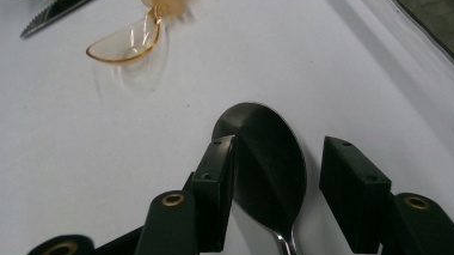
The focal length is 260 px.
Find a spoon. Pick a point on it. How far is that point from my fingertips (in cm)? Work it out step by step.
Where the fingertips would meet: at (273, 157), depth ≈ 11.2 cm
Spoon: at (269, 189), depth ≈ 9.3 cm
Forward = object depth - fingertip depth = 9.3 - 11.2 = -1.9 cm
Right of the fingertips ≈ -0.3 cm
Down from the fingertips ≈ 1.0 cm
Distance = sqrt(forward^2 + right^2 + down^2) = sqrt((-1.9)^2 + (-0.3)^2 + 1.0^2) = 2.2 cm
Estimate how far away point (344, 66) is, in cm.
13.2
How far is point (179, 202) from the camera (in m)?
0.063
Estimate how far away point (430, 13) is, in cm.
12.7
